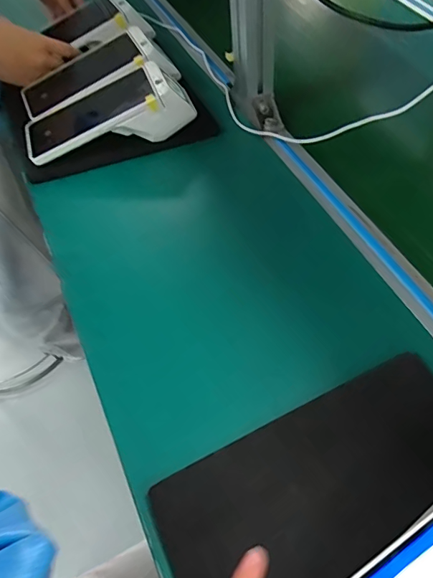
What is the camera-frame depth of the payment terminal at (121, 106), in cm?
54.3
